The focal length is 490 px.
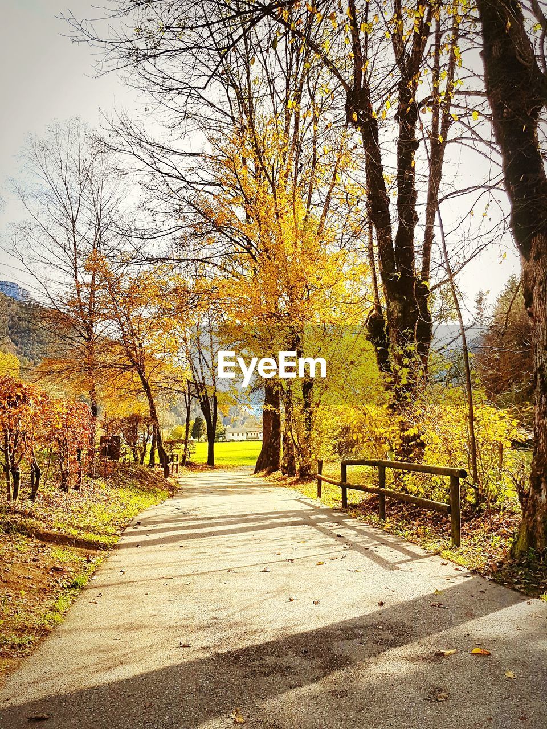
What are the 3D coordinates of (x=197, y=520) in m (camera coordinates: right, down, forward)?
(-1.48, 3.03, 9.48)

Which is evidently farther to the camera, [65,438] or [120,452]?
[120,452]

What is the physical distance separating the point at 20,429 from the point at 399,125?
824 centimetres

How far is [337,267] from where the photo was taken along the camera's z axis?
14.8 metres

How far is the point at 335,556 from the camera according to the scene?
6.37m

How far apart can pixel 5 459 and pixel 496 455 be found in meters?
7.60

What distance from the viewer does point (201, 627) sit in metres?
4.04

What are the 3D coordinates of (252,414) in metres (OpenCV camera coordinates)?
(-0.96, 2.34, 22.61)

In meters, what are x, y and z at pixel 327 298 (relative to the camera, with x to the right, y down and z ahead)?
(1.66, -2.03, 15.07)

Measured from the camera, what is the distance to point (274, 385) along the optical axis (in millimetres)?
18500

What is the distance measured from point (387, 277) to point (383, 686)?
8.13m

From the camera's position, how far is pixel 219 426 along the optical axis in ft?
186

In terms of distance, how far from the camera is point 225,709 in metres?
2.79

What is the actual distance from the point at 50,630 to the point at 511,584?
429 cm

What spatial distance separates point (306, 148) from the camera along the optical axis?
950 cm

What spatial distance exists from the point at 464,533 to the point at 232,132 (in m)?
14.6

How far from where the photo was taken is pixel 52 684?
3.12m

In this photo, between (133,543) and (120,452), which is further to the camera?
(120,452)

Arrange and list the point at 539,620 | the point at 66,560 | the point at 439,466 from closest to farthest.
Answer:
the point at 539,620 < the point at 66,560 < the point at 439,466

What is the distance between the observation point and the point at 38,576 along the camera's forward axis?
5188mm

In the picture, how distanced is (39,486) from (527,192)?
9.13 m

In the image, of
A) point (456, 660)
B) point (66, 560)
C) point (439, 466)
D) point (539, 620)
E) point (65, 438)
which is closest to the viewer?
point (456, 660)

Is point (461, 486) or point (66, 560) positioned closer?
point (66, 560)
